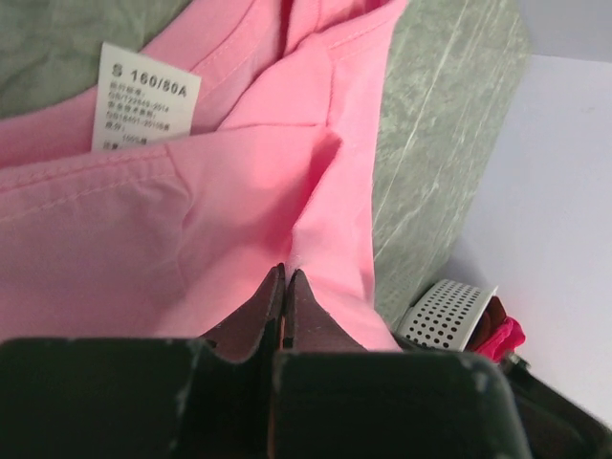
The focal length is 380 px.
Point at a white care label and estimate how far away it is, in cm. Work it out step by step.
Position in the image: (147, 96)
Opposite edges: (97, 96), (194, 106)
Apparent size = √((194 - 97)² + (106 - 96)²) = 98 px
Physical size ≈ 2.9 cm
Distance from the camera = focal length · physical size / apparent size = 380 · 2.9 / 98 = 11.2 cm
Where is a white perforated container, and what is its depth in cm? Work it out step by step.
Position in the image: (443, 320)
Opposite edges: (422, 297), (474, 326)
Apparent size = √((474 - 422)² + (326 - 297)²) = 60 px
Physical size ≈ 8.3 cm
Distance from the camera = focal length · physical size / apparent size = 380 · 8.3 / 60 = 52.6 cm
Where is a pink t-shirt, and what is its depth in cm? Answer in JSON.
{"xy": [147, 241], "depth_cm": 11.7}
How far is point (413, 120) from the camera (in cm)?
28.7
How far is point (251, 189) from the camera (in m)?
0.152
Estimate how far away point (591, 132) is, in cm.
53.6
